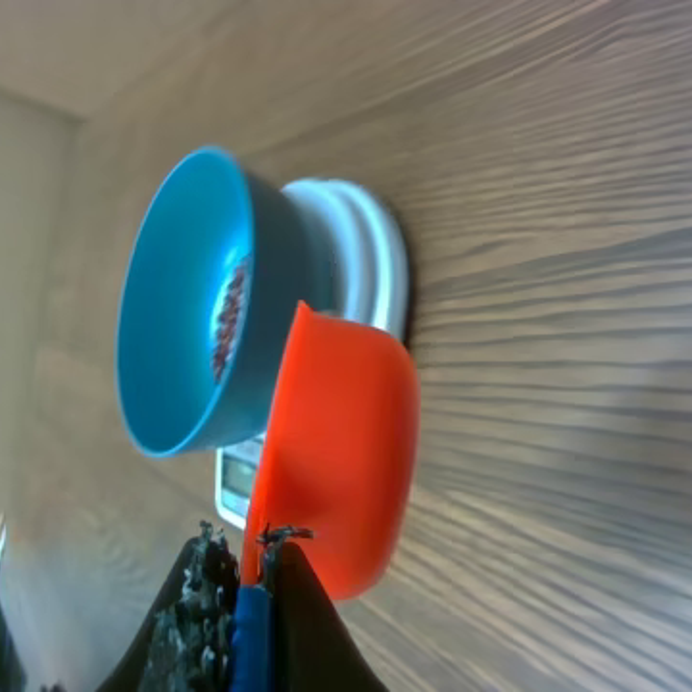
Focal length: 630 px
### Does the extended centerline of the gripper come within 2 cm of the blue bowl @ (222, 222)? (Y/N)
N

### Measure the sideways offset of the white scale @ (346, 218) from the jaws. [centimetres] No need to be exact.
right by 4 cm

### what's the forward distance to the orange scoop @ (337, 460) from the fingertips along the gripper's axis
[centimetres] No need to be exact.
3 cm

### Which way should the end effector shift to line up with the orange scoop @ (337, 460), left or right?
right

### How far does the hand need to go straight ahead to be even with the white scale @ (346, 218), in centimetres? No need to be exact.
25 cm

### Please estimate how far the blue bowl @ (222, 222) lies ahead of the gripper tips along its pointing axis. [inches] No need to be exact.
13 in

